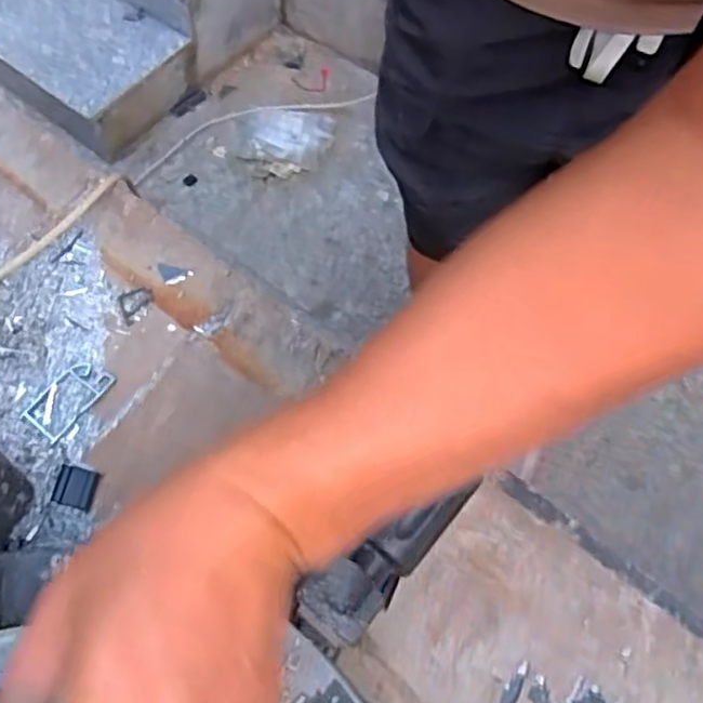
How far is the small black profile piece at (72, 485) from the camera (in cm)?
46.9
